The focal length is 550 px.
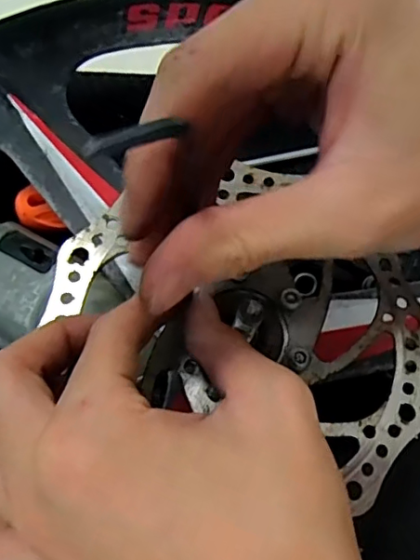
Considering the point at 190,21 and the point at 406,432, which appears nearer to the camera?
the point at 406,432

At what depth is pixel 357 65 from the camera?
13.2 cm

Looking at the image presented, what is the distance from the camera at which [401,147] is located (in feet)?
0.454

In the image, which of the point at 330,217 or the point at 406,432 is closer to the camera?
the point at 330,217

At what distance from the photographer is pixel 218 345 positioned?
184 millimetres

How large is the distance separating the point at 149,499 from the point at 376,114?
0.108 metres

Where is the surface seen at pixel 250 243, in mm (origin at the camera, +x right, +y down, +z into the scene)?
(11, -10, 144)

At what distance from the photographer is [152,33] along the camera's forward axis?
0.313m

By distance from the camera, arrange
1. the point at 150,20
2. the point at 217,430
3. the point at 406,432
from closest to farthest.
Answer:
the point at 217,430
the point at 406,432
the point at 150,20

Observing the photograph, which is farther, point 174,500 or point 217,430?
point 217,430

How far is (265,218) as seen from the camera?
144 mm

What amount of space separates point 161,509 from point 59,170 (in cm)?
19.1

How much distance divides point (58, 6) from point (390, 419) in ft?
0.869

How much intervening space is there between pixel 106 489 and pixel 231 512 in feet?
0.099

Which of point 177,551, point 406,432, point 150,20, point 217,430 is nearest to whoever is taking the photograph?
point 177,551

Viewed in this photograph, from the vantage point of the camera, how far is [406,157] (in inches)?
5.48

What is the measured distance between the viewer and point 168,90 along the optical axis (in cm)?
13.3

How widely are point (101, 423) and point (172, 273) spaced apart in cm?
4.0

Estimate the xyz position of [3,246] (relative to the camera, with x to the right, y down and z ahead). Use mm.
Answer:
(-106, -17, 293)

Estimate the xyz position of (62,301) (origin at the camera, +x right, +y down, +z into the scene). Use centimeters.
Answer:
(-5.7, 0.9, 21.8)

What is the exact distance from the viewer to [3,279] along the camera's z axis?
0.288 m

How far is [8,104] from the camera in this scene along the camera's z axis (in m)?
0.287

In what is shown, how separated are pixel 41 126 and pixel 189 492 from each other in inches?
8.33
